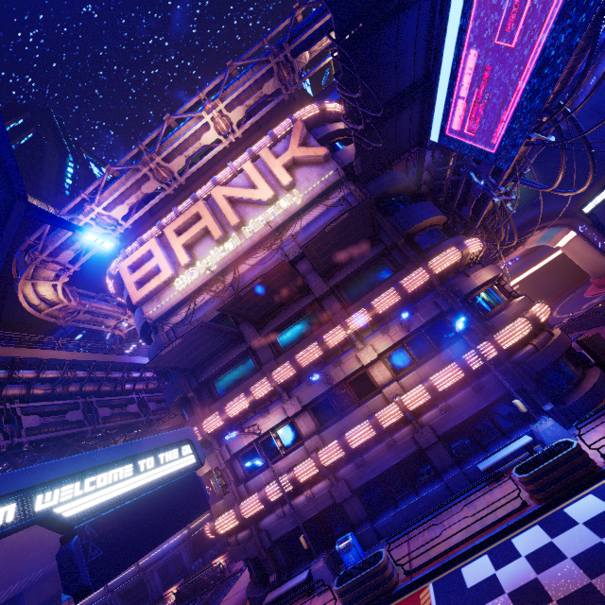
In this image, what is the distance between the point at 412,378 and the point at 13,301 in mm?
94895

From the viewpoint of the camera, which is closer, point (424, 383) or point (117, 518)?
point (117, 518)

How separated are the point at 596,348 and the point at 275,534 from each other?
1932 centimetres

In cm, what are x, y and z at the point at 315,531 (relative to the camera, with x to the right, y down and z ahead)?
(66, 1192, 1573)

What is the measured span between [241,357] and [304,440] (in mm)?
6156

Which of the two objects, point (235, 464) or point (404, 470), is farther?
point (235, 464)

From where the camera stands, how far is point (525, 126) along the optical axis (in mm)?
12586

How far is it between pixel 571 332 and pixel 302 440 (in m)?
28.7

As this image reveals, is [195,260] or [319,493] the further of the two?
[195,260]

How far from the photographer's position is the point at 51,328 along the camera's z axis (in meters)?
73.2

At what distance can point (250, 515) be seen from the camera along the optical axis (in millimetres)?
15531

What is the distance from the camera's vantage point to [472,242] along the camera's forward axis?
16.3 metres

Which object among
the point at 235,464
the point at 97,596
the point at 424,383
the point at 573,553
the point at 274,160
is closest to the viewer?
the point at 573,553

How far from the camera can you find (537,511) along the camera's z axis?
969 cm

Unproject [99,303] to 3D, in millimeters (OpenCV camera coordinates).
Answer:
(-18371, 128, 27406)

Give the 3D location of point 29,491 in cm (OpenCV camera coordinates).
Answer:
(-335, 232, 372)

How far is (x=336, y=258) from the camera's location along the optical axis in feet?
56.2

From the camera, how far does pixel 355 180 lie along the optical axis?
19391mm

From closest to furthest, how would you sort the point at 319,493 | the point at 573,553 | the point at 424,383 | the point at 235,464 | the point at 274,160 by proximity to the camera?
the point at 573,553
the point at 424,383
the point at 319,493
the point at 235,464
the point at 274,160

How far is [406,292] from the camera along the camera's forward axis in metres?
15.7

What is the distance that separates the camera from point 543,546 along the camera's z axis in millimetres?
8477

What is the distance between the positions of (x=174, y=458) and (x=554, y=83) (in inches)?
643

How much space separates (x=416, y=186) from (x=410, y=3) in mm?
11042
